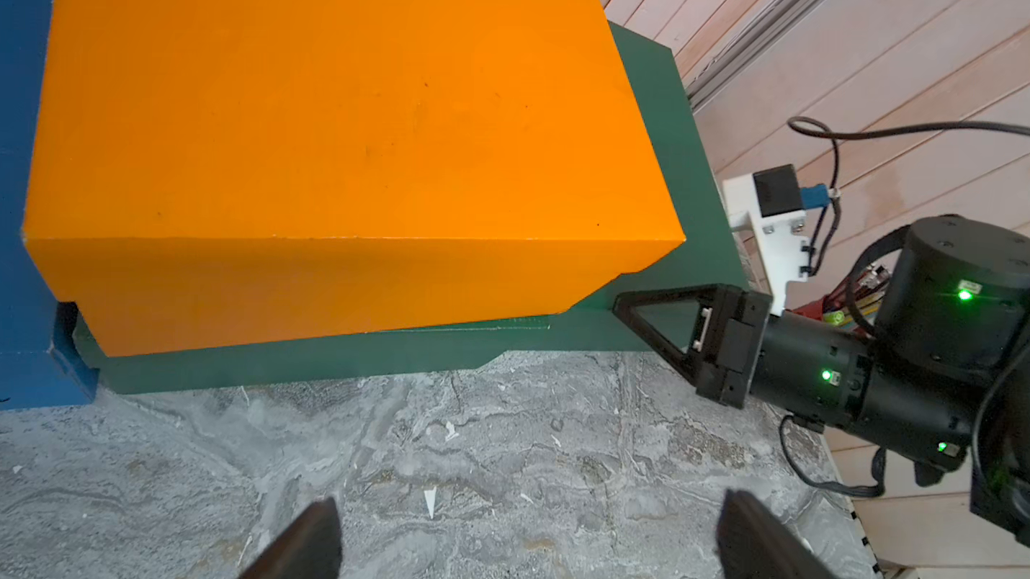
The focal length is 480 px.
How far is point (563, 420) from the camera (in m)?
0.444
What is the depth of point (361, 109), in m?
0.183
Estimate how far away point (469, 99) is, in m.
0.215
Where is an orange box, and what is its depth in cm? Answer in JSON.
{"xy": [344, 142], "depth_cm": 17.4}
